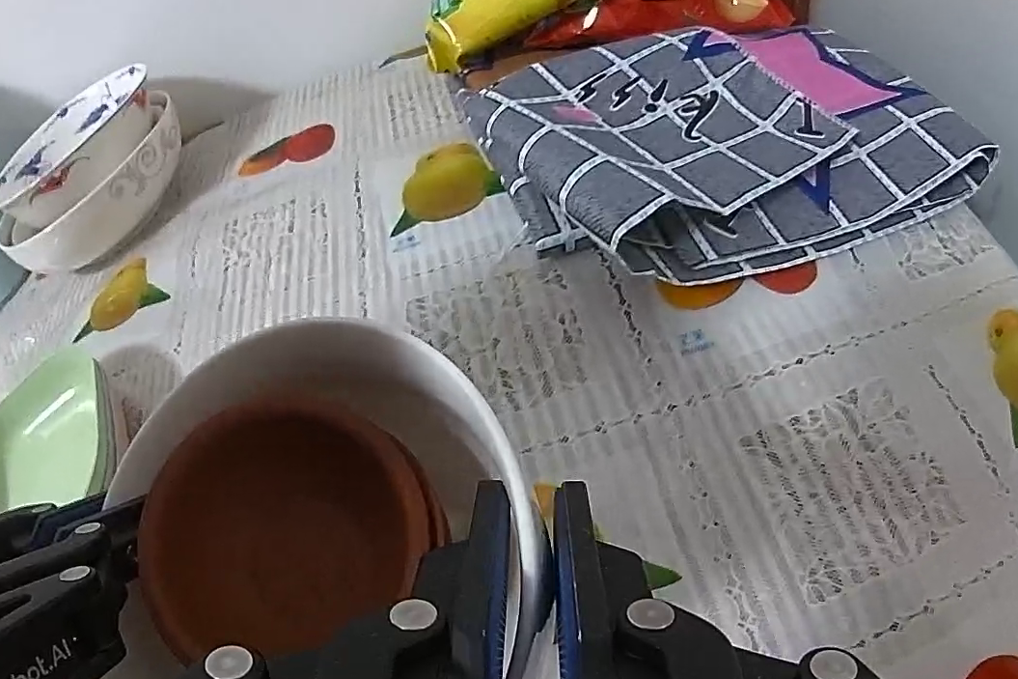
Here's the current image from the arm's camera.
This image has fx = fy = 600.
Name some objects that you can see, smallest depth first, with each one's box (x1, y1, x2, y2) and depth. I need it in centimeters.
- brown clay bowl: [138, 396, 437, 664], 12.5 cm
- gray checkered cloth: [460, 29, 998, 284], 28.6 cm

